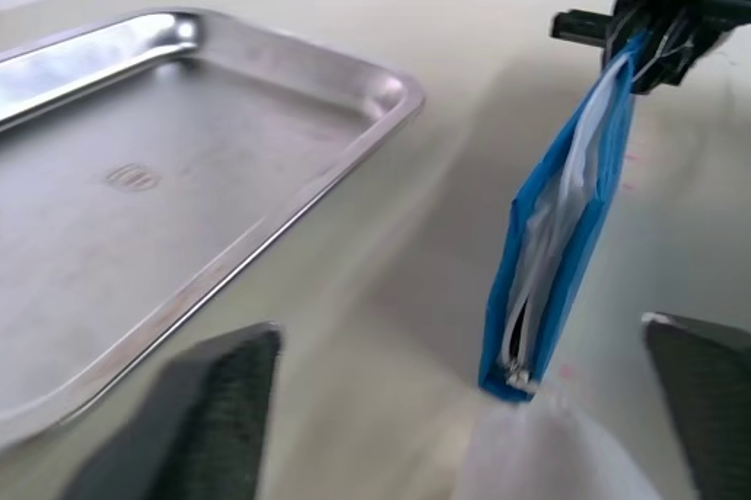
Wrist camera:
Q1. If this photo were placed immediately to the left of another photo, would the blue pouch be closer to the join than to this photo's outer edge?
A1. yes

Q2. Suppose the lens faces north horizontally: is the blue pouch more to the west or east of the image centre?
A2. east

